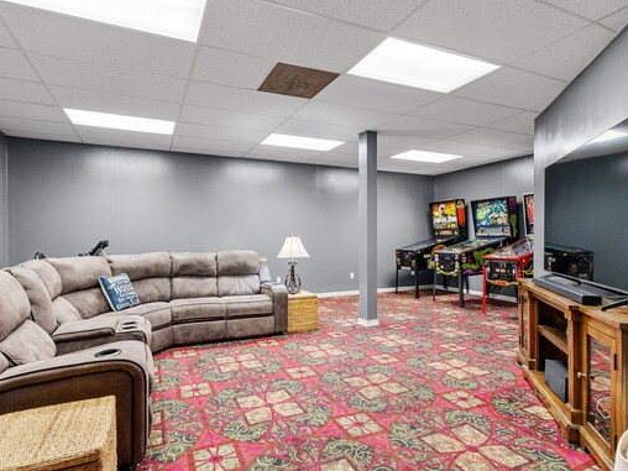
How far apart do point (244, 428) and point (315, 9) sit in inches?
104

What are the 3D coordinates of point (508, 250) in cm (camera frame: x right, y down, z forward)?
(306, 24, 580)

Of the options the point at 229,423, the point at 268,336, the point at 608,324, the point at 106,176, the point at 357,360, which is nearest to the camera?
the point at 608,324

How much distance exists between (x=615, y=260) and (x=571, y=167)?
826 mm

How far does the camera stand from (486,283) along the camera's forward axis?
21.2 feet

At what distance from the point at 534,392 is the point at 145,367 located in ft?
9.13

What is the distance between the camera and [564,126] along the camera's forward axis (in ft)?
11.7

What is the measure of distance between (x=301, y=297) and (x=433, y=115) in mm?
2715

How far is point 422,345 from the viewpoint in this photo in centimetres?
396

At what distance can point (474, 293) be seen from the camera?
7.35 m

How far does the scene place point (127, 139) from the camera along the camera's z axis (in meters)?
4.91

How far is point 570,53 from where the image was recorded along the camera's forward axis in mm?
2852

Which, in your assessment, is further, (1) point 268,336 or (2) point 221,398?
(1) point 268,336

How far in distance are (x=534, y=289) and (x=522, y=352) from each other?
2.50 ft

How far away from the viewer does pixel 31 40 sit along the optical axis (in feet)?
7.59

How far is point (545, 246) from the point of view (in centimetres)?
328

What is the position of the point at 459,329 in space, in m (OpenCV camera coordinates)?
(1.86, 1.23, 4.67)

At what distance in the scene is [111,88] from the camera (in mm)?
3154

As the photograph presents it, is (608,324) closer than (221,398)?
Yes

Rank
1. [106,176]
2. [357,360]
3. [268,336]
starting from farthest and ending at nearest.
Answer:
[106,176]
[268,336]
[357,360]

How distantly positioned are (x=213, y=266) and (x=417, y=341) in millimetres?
2716

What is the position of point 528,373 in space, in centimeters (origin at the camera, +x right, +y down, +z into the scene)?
(170, 111, 292)

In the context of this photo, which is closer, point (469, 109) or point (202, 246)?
point (469, 109)
